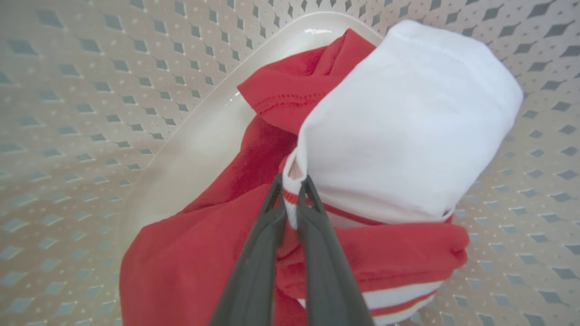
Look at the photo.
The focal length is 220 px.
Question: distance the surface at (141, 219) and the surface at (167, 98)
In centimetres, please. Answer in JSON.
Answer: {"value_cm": 9.3}

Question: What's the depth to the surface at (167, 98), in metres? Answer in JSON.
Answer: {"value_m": 0.137}

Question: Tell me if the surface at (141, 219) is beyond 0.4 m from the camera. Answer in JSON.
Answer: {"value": false}

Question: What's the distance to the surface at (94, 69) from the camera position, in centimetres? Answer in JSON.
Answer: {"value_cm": 9.1}

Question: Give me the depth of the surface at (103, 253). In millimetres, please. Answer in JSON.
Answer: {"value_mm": 133}

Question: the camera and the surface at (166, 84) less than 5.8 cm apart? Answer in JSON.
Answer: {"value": false}

